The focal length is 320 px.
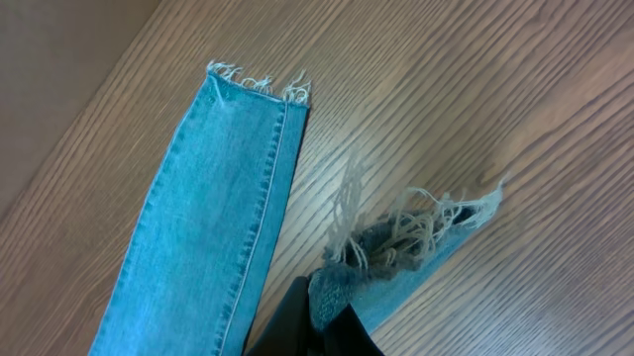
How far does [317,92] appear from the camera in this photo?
323 mm

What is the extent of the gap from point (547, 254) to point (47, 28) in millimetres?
494

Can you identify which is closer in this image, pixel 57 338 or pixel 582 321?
pixel 582 321

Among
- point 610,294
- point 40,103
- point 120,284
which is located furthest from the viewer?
point 120,284

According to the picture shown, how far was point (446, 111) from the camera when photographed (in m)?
0.299

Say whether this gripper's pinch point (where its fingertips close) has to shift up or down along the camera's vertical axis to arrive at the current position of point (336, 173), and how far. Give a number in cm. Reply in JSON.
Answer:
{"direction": "up", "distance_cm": 3.8}

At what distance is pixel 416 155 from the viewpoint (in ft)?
0.999

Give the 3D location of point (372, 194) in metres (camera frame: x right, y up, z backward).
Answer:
(0.057, -0.017, -0.313)

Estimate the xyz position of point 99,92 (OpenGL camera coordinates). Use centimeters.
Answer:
(-25.1, 9.9, -37.3)

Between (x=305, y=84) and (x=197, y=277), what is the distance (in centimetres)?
23.7

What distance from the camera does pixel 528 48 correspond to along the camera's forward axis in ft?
0.934

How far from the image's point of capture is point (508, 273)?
290 millimetres

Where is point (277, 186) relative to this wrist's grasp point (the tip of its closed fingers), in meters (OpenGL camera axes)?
(-0.037, 0.025, -0.236)

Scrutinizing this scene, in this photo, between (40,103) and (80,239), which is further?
(80,239)

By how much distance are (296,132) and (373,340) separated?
221 mm

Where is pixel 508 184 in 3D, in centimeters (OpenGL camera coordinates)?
(17.6, -0.7, -28.9)

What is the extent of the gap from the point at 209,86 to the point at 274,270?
8.17 inches

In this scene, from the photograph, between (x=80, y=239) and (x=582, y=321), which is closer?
(x=582, y=321)

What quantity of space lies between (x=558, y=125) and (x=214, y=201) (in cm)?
33.6

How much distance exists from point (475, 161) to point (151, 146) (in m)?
0.340

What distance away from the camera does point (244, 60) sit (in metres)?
0.338

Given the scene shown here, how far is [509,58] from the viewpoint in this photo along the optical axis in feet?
0.945

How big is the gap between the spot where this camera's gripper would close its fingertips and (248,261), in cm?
25.9

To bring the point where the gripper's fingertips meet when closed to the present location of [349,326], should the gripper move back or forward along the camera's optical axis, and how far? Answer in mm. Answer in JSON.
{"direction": "back", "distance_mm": 32}

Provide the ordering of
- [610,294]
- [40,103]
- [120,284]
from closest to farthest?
[610,294] < [40,103] < [120,284]

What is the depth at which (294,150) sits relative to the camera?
1.072 ft

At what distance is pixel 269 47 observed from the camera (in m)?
0.332
